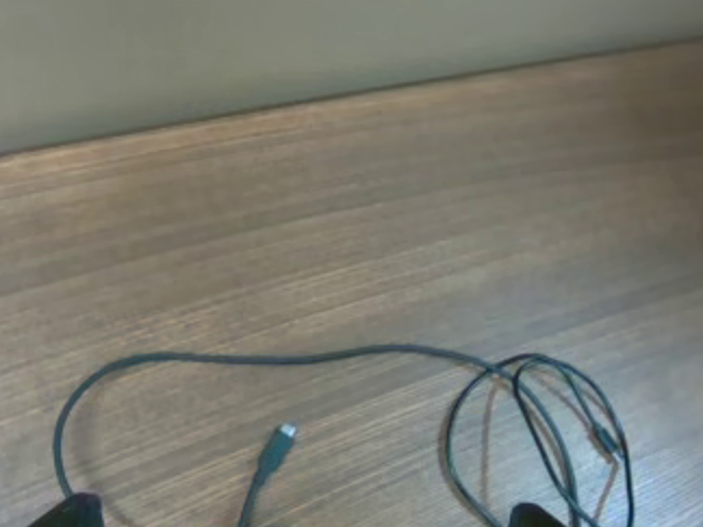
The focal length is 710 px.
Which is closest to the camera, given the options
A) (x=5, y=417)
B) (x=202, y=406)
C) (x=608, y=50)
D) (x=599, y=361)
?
(x=5, y=417)

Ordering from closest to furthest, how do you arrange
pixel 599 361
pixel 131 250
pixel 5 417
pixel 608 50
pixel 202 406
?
pixel 5 417
pixel 202 406
pixel 131 250
pixel 599 361
pixel 608 50

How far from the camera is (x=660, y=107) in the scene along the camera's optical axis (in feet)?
2.225

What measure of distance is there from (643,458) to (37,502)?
386mm

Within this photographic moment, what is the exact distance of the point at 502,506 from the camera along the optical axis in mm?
438

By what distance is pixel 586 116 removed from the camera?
0.641 meters

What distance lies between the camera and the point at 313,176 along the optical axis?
516mm

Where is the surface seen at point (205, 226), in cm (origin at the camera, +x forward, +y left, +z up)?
(46.9, 9.9, 2.5)

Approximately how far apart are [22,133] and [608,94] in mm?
504

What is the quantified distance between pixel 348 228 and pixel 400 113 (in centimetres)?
12.5

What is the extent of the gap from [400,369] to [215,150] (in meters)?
0.201

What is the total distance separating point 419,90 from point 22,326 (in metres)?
0.363

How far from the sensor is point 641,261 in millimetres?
574

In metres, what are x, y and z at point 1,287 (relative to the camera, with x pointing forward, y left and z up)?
(0.407, 0.209, -0.014)

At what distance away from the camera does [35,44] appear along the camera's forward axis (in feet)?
1.305

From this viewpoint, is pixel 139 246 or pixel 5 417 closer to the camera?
pixel 5 417

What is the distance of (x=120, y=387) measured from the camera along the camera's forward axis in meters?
0.401

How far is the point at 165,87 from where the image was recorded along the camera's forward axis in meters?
0.477

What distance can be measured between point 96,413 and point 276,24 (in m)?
0.274

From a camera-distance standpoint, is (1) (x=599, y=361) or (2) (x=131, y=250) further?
(1) (x=599, y=361)

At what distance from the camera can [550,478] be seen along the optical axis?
457mm

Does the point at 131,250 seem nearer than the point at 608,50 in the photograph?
Yes

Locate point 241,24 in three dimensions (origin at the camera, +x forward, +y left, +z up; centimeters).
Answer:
(45.8, 7.2, 15.5)
